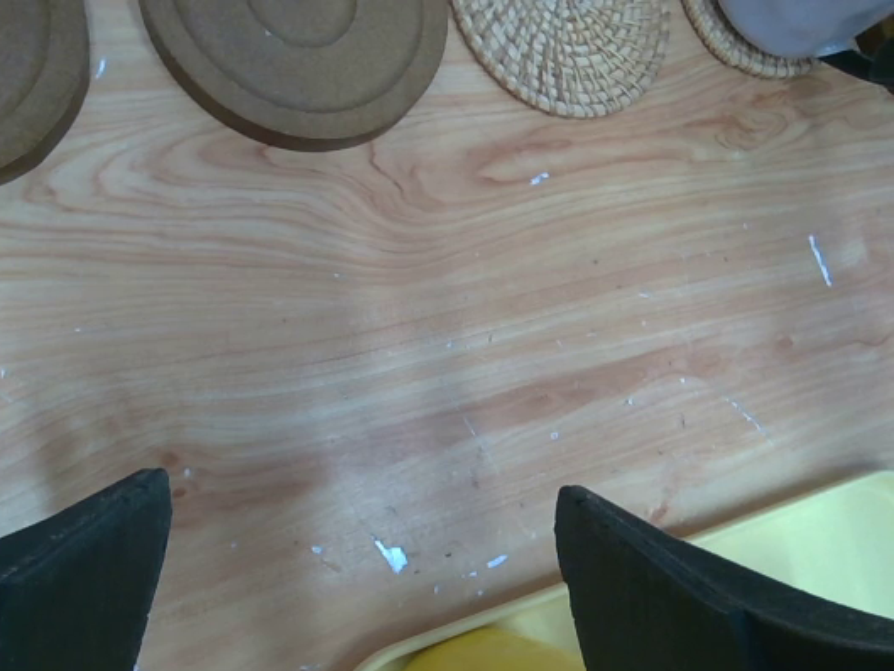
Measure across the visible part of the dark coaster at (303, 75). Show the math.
Physical size ≈ 9.2 cm
Opposite edges: (173, 75), (433, 75)
Size in the image = 433 − 173 = 260 px
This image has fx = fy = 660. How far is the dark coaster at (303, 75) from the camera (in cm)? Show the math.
Depth = focal length × physical size ÷ size in the image = 660 × 9.2 ÷ 260 = 23.4 cm
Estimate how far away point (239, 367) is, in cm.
22.2
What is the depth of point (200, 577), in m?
0.214
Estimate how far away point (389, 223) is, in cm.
24.2
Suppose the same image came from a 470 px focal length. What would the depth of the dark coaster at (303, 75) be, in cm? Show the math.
Depth = focal length × physical size ÷ size in the image = 470 × 9.2 ÷ 260 = 16.6 cm
